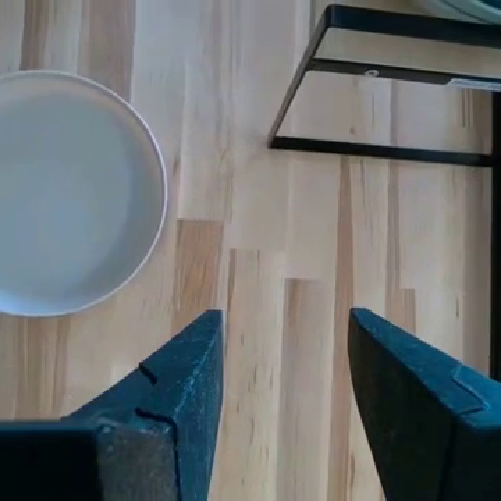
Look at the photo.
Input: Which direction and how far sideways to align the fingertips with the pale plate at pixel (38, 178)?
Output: 17.6 cm left
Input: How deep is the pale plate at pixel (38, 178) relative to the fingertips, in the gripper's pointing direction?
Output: ~25.7 cm
